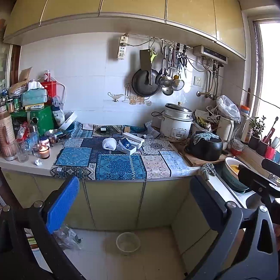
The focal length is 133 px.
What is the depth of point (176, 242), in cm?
83.0
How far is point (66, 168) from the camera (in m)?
0.60
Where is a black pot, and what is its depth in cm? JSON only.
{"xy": [204, 146], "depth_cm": 72.7}
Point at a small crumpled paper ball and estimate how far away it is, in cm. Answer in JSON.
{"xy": [38, 162], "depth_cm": 56.6}
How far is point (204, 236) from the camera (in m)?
0.54
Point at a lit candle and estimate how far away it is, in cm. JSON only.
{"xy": [44, 150], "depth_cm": 61.1}
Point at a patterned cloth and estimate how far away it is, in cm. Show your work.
Pixel: (120, 167)
Edges: (95, 167), (144, 167)
Apparent size = 144 - 95 = 49 px
Real size ~ 25.2 cm
Depth = focal length * real size / apparent size = 133 * 25.2 / 49 = 68.4 cm
